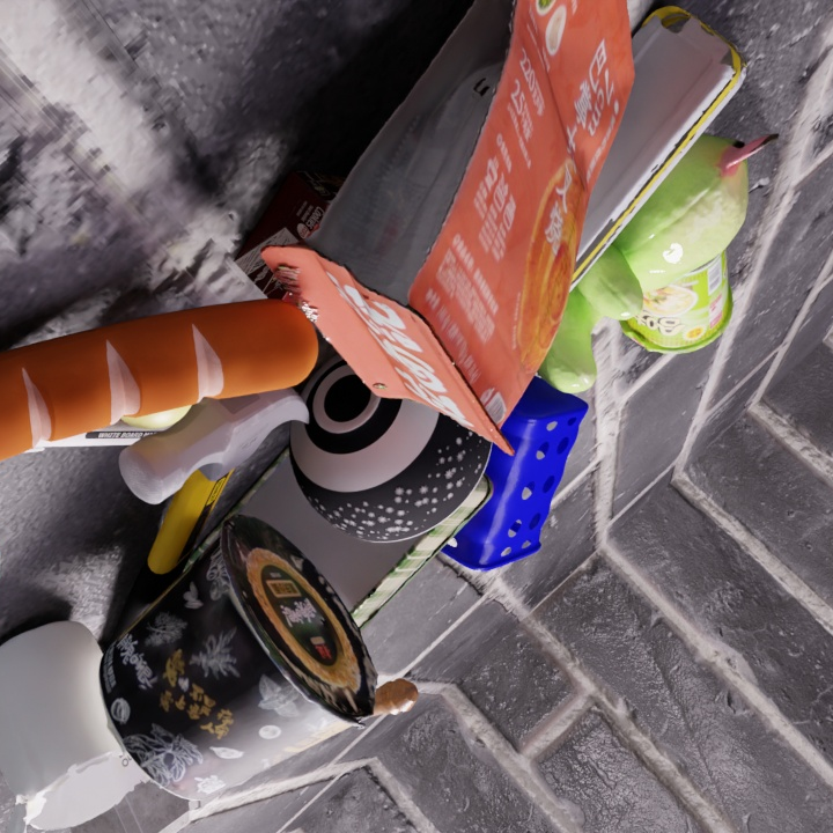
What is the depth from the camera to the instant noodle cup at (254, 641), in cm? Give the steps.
Edges: (109, 718), (343, 599)
Real size across the view ≈ 14.8 cm
Size in the image = sqrt((343 - 109)^2 + (718 - 599)^2) = 263 px
Focal length ≈ 1060 px
Distance from the camera = focal length * real size / size in the image = 1060 * 14.8 / 263 = 59.7 cm
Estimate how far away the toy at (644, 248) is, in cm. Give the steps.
Edges: (769, 134), (555, 388)
Real size across the view ≈ 21.6 cm
Size in the image = sqrt((769 - 555)^2 + (388 - 134)^2) = 332 px
Distance from the camera = focal length * real size / size in the image = 1060 * 21.6 / 332 = 69.0 cm
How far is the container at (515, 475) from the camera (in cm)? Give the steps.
Edges: (566, 393), (481, 571)
Real size across the view ≈ 13.4 cm
Size in the image = sqrt((566 - 481)^2 + (571 - 393)^2) = 197 px
Distance from the camera = focal length * real size / size in the image = 1060 * 13.4 / 197 = 72.1 cm
